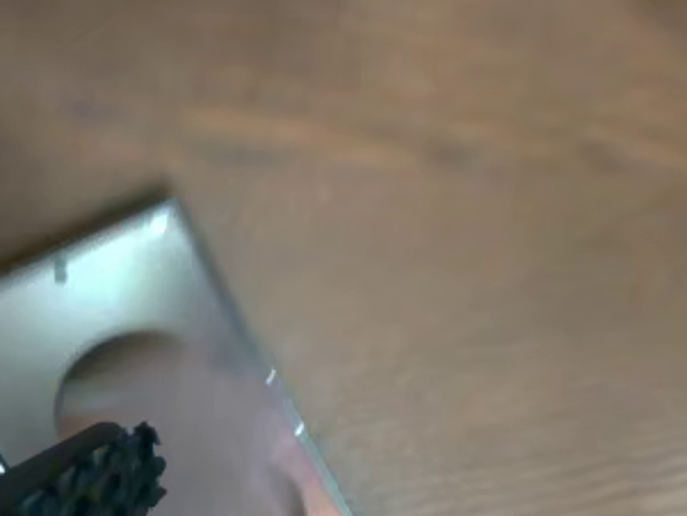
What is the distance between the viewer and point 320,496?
0.275 meters

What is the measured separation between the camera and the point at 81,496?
0.096m

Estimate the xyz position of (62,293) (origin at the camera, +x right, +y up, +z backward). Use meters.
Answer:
(-0.081, -0.010, -0.242)

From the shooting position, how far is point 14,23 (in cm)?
24.5

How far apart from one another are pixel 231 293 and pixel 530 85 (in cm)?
15.8

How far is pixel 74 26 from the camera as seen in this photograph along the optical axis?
0.251 meters

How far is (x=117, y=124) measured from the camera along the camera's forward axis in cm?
25.7

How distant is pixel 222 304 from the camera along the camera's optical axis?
26.0cm

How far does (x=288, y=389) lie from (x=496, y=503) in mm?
107

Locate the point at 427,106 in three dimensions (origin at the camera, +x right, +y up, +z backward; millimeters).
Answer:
(35, 62, -300)

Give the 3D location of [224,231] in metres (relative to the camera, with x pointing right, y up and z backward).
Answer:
(-0.040, 0.010, -0.270)

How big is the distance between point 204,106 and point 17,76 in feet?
0.182

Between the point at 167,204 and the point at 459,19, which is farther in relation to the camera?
the point at 459,19

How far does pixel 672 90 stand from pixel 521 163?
0.351 feet

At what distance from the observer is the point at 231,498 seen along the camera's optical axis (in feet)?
0.867

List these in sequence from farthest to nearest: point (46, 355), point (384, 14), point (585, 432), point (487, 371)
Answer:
point (585, 432) → point (487, 371) → point (384, 14) → point (46, 355)

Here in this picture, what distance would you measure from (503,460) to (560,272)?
3.36 inches

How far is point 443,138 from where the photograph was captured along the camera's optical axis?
303mm

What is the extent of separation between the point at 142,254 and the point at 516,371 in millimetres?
162

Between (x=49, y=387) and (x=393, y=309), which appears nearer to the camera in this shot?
(x=49, y=387)

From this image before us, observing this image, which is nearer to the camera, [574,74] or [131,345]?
[131,345]

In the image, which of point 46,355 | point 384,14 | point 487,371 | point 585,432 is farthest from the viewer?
point 585,432

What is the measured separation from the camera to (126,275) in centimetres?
24.8
